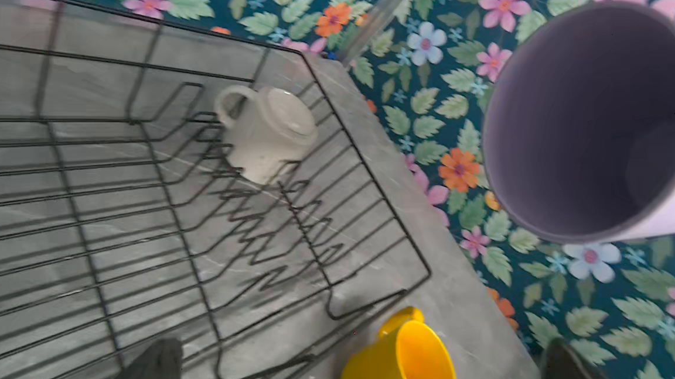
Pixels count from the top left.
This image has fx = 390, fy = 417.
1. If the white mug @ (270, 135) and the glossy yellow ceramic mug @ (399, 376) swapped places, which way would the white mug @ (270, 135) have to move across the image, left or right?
right
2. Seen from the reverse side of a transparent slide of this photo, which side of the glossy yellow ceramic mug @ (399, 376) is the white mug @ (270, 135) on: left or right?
right
